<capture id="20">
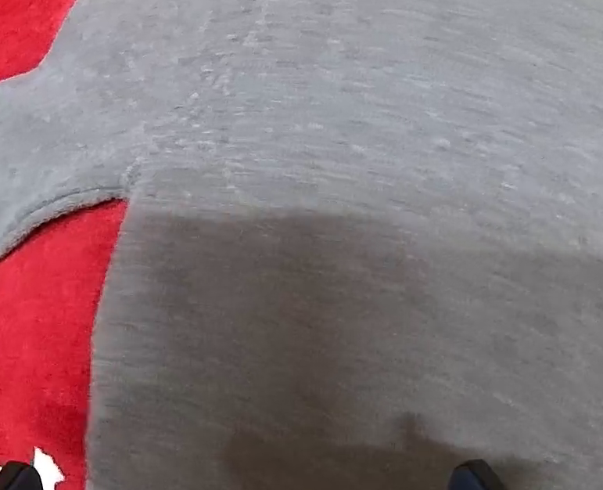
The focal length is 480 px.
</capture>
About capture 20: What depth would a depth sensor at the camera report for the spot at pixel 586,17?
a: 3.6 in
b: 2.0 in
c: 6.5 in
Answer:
c
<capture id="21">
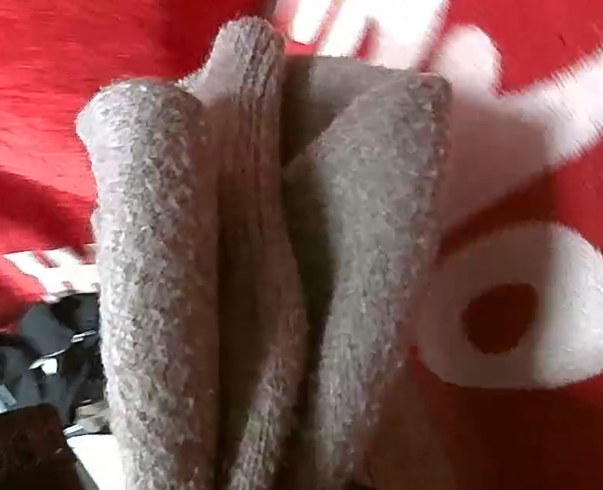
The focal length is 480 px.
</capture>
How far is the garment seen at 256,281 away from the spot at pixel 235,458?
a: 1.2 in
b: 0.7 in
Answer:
a
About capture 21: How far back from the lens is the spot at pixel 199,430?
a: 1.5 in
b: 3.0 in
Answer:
b
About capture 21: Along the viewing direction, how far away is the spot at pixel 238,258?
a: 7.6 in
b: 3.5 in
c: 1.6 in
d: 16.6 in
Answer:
b
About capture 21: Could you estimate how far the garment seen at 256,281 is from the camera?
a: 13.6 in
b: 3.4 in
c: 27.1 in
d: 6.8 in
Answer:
b
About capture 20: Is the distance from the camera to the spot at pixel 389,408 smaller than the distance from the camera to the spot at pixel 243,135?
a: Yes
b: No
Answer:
a
